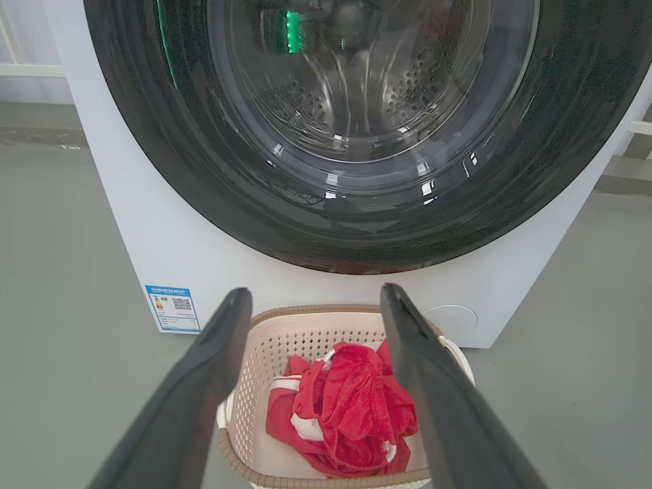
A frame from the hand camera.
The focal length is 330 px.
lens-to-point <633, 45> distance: 245 mm
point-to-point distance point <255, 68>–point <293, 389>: 376 mm
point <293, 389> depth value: 429 mm
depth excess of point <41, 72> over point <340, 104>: 613 mm
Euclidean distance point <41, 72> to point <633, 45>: 1362 mm
